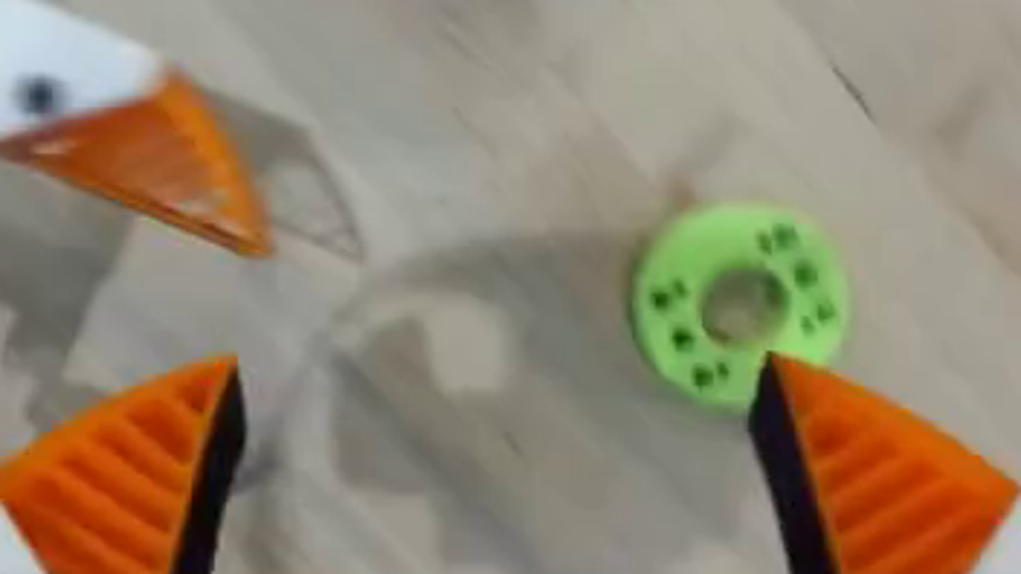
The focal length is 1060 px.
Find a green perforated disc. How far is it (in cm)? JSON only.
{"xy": [738, 288], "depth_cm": 46.2}
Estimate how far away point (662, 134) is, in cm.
45.9
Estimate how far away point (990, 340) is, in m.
0.467
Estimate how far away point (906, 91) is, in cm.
45.9
